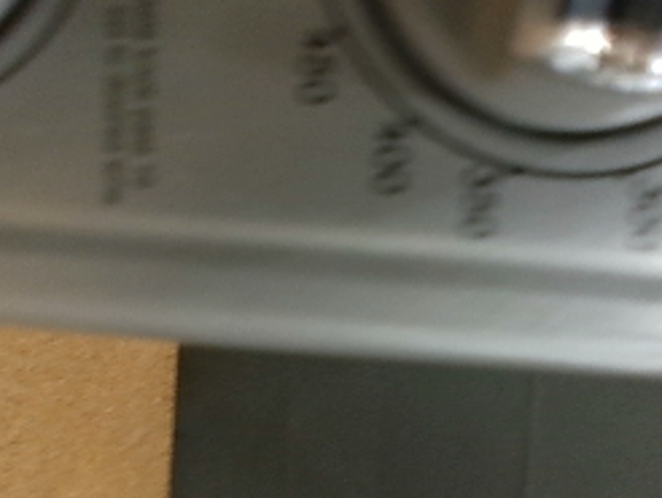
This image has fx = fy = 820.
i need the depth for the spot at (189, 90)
Around 2.8 in.
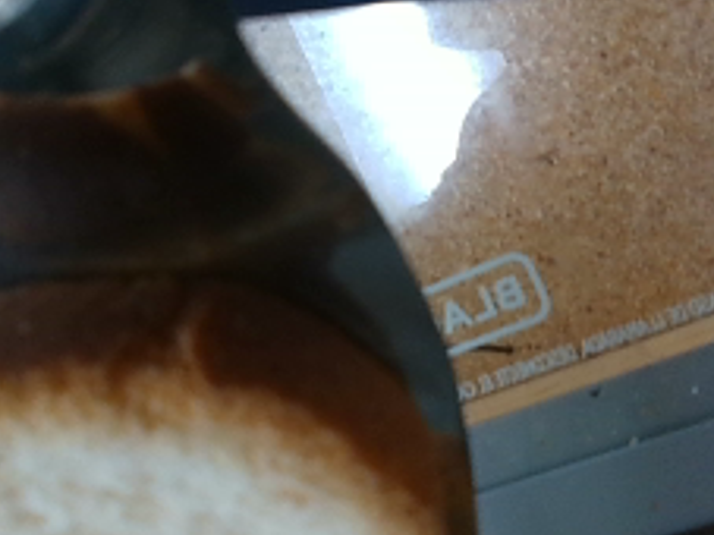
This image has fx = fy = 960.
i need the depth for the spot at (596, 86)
Around 7.6 in.
